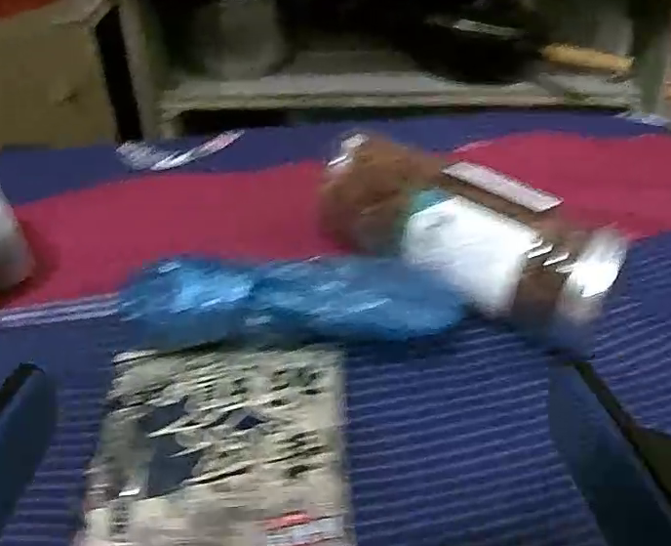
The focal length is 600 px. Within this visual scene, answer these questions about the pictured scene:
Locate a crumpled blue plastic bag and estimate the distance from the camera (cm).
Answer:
(290,303), 23.0 cm

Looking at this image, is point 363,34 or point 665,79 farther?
point 363,34

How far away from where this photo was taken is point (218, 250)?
1.000ft

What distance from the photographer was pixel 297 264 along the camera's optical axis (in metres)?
0.238

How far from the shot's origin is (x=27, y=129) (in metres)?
0.582

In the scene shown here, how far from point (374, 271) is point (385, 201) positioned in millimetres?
45

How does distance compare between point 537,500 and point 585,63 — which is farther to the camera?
point 585,63

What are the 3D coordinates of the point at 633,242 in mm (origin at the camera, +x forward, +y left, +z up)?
(302, -163, 13)

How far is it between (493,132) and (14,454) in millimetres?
348

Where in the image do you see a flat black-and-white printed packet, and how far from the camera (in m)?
(221,479), 0.202 m

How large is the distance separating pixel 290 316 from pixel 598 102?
72.0 centimetres

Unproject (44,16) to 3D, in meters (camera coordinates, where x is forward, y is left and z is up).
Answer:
(0.567, 0.322, 0.278)

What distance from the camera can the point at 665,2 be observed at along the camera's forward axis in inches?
26.18

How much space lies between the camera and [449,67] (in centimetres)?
78.0

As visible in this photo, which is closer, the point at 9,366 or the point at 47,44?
the point at 9,366

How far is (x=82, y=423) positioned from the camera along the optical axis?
0.749ft

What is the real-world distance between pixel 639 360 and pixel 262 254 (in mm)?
191

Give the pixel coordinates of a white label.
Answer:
[475,244]

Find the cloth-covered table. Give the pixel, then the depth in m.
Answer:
(641,391), 0.237 m

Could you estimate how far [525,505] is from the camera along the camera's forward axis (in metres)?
0.203

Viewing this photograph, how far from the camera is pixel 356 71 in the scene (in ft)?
2.688
